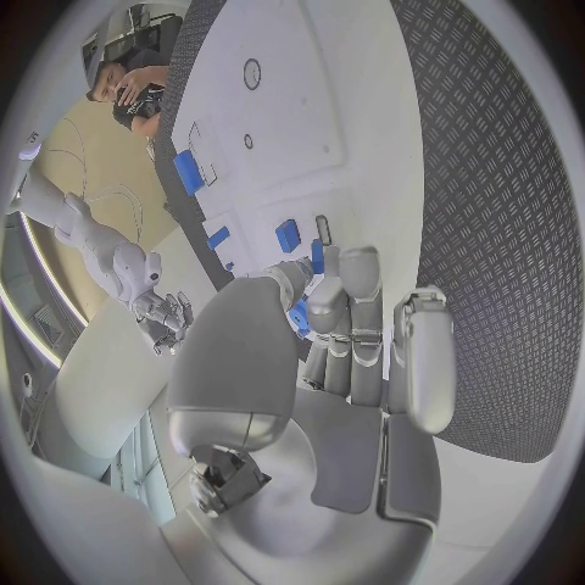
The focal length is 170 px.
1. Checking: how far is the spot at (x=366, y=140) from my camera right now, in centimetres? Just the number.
8.3
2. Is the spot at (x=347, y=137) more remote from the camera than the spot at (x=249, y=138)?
No.
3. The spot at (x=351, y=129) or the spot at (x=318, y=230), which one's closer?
spot at (x=351, y=129)
